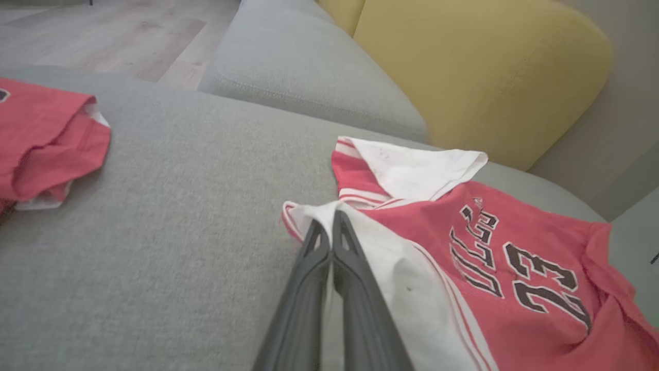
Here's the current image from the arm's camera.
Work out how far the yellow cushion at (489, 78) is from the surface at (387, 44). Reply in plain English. Roughly 57.7 cm in a straight line.
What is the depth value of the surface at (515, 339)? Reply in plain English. Looks like 17.8 cm.
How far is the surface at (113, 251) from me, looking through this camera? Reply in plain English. The depth is 14.8 cm.
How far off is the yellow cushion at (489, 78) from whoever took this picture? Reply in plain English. Depth: 56.1 cm.
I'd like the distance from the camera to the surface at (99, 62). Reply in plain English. I'd estimate 98.5 cm.
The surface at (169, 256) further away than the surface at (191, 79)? No
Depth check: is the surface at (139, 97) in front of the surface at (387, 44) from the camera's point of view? Yes
